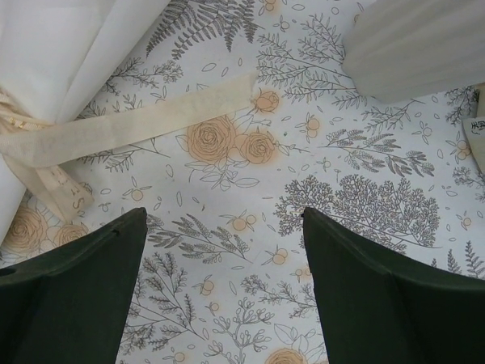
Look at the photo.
<question>Forward distance along the approach axis, fingertips to the ribbon at column 33, row 145? A rough figure will do.</question>
<answer>56 mm</answer>
<question>how far left or right do the fingers have to go to be in line with the ribbon at column 33, row 145
A rough figure will do.</question>
<answer>118 mm to the left</answer>
